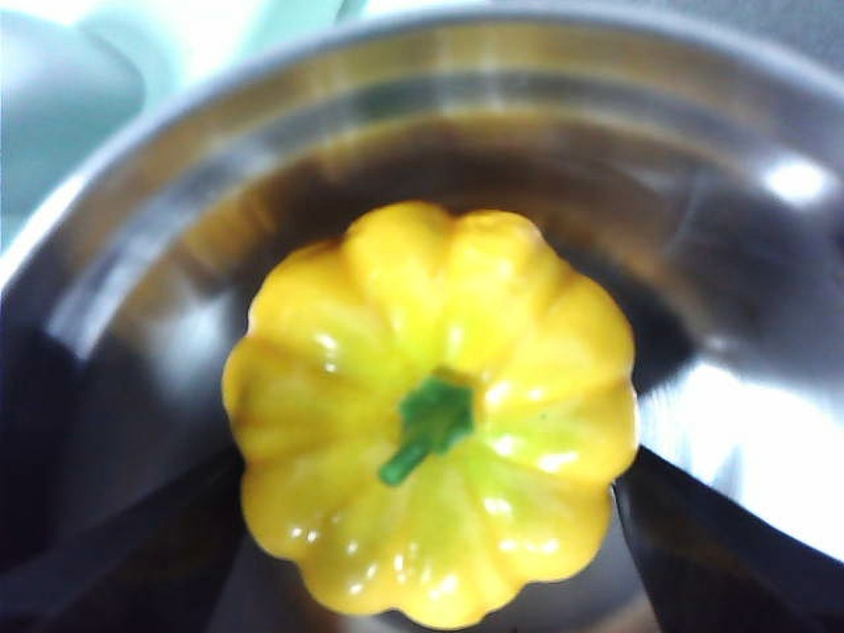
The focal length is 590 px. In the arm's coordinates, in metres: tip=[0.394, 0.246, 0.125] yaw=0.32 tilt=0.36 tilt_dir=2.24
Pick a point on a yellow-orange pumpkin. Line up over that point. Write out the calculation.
Yellow-orange pumpkin: at (435, 408)
Going straight down, the gripper lands at: (437, 457)
Error right in the image ~ 0.002 m
Error up in the image ~ 0.014 m
Image right, in the arm's axes = (cos(yaw), sin(yaw)) = (cos(0.32), sin(0.32)) = (0.949, 0.315)
Image up, in the arm's axes = (-sin(yaw), cos(yaw)) = (-0.315, 0.949)
Move = error right * image right + error up * image up = 0.002 * (0.949, 0.315) + 0.014 * (-0.315, 0.949) = (-0.003, 0.014) m
Goal = tip + move = (0.394, 0.246) + (-0.003, 0.014) = (0.391, 0.260) m
Distance to move = sqrt((-0.003)**2 + 0.014**2) = 0.014 m
Lined up to begin with (within 0.02 m)? 0.014 < 0.02, so yes
